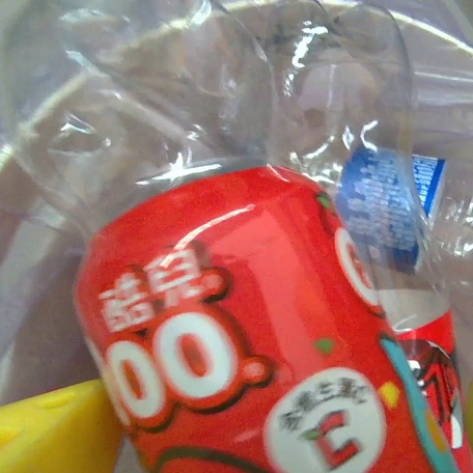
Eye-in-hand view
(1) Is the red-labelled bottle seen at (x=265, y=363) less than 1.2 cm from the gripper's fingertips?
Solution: nope
